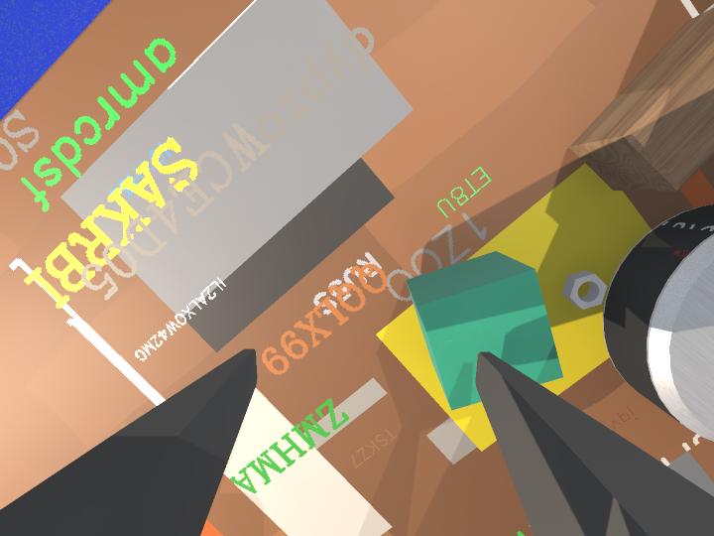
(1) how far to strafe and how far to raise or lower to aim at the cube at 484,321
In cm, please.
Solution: Right: 3.8 cm, then up: 1.2 cm.
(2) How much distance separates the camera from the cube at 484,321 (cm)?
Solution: 13.0 cm.
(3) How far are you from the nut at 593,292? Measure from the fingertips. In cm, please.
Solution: 10.1 cm.
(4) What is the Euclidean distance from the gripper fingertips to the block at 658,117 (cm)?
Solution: 11.4 cm.
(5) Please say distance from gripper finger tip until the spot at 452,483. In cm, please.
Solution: 9.7 cm.
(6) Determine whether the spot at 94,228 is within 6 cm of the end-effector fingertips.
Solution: No.
